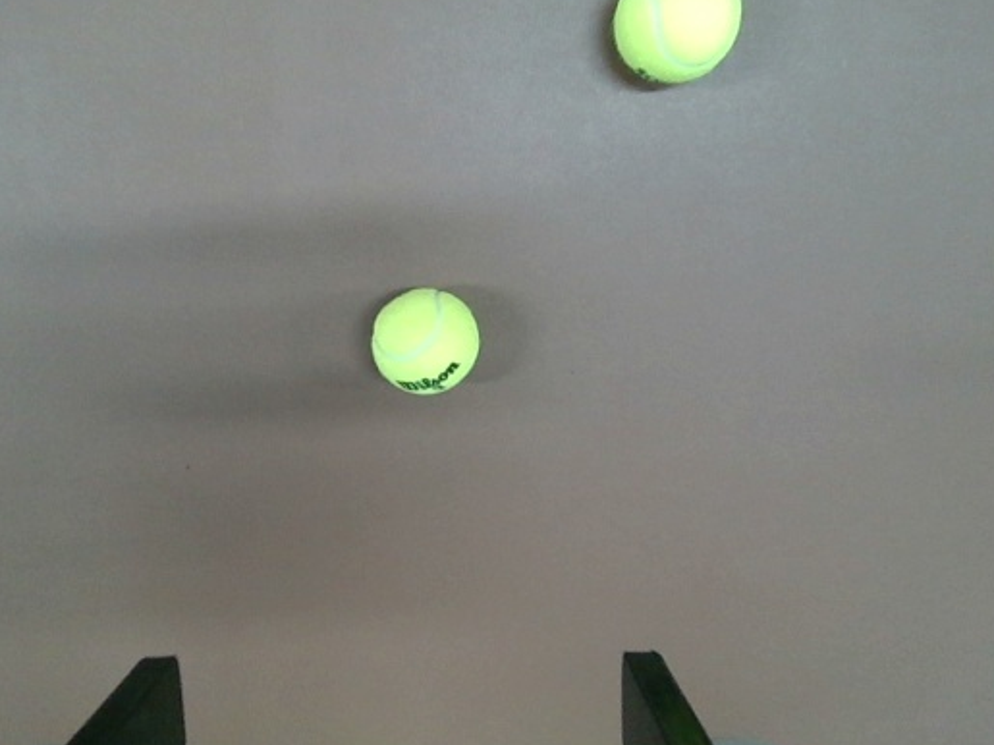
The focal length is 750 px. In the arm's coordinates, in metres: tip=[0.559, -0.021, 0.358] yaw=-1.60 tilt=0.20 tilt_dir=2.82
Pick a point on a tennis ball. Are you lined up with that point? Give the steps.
Tennis ball: pixel (676, 10)
Spot straight below the gripper: (458, 341)
Offset right in the picture ~ 0.118 m
Offset up in the picture ~ 0.182 m
Picture right, in the arm's axes = (cos(yaw), sin(yaw)) = (cos(-1.60), sin(-1.60)) = (-0.029, -1.000)
Picture up, in the arm's axes = (-sin(yaw), cos(yaw)) = (1.000, -0.029)
Move = offset right * picture right + offset up * picture up = 0.118 * (-0.029, -1.000) + 0.182 * (1.000, -0.029) = (0.179, -0.123) m
Goal = tip + move = (0.559, -0.021) + (0.179, -0.123) = (0.738, -0.144) m
Distance to move = sqrt(0.179**2 + (-0.123)**2) = 0.217 m
Lined up (within 0.02 m)? 0.217 >= 0.02, so no
